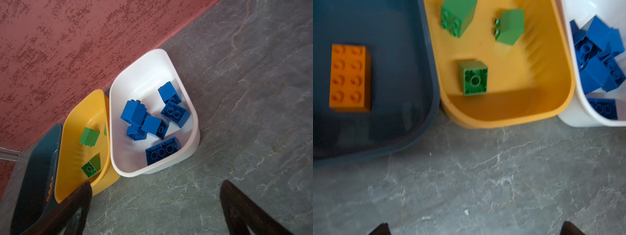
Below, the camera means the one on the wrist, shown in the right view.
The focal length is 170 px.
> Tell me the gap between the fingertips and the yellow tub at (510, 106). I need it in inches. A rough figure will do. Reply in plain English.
The separation between the fingertips and the yellow tub at (510, 106) measures 7 inches.
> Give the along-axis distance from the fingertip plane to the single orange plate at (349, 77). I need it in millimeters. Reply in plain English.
Projected onto the approach axis, the distance from the fingertips to the single orange plate at (349, 77) comes to 127 millimeters.
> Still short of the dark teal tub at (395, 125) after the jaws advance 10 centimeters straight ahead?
yes
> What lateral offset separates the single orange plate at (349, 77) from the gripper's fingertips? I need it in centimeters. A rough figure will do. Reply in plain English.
The arm's lateral step to align the jaws with the single orange plate at (349, 77) is 13 centimeters to the left.
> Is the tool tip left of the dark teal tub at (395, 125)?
no
